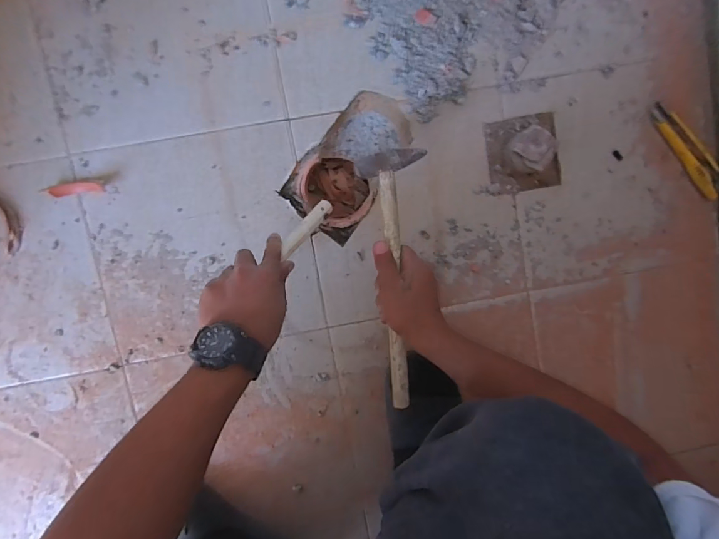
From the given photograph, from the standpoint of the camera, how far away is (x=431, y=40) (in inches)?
21.23

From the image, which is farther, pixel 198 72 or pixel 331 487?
pixel 331 487

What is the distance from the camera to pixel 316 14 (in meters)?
0.54

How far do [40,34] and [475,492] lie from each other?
0.74 meters

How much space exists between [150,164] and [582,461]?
58.9 cm

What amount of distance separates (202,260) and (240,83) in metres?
0.25

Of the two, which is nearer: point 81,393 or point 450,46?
point 450,46

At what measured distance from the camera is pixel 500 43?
1.802 ft

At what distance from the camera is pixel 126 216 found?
0.56 metres

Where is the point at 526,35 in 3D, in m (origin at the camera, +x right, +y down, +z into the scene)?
(0.239, -0.333, 0.549)

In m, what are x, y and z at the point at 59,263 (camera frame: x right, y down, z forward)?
(-0.424, -0.008, 0.575)

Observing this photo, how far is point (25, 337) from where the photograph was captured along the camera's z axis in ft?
1.92

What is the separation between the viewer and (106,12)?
53.9 cm

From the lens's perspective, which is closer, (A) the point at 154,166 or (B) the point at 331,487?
(A) the point at 154,166

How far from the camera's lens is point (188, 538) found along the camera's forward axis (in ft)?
1.79

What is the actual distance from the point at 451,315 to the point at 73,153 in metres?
0.58

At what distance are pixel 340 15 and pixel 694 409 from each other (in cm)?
80.0

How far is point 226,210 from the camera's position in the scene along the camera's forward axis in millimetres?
566

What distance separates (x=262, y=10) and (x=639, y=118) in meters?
0.56

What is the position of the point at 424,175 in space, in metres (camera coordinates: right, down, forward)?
(0.094, -0.133, 0.554)

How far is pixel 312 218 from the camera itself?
20.57 inches
